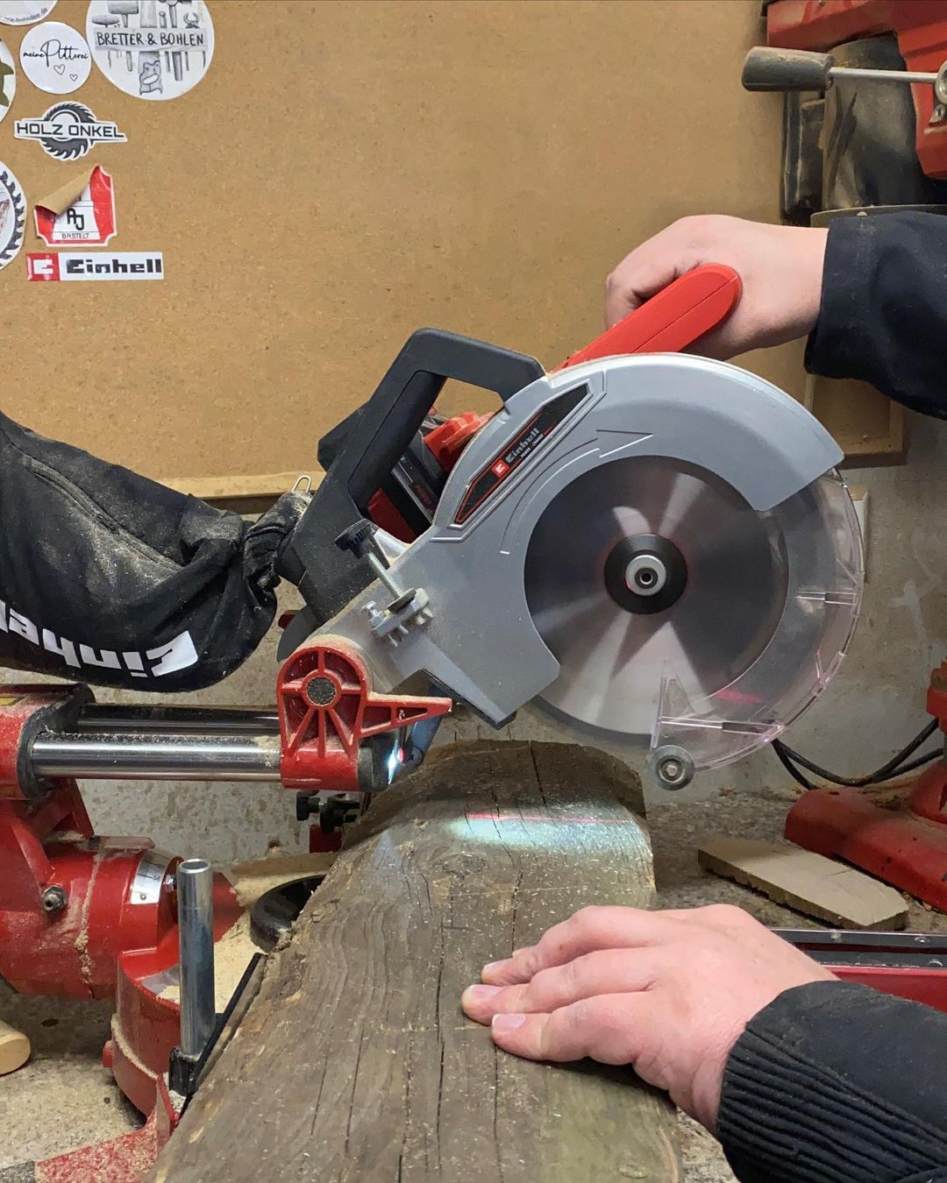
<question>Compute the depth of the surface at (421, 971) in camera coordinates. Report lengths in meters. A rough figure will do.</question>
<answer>0.87</answer>
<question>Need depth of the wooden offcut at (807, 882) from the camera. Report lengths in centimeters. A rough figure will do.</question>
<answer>128</answer>
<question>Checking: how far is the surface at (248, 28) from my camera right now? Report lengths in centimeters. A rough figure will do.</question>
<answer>141</answer>
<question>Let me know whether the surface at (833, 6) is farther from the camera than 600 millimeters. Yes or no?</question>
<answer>Yes</answer>
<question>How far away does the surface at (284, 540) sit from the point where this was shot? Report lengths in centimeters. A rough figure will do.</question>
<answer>107</answer>
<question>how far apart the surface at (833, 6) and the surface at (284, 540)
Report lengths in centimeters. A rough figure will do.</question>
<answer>71</answer>
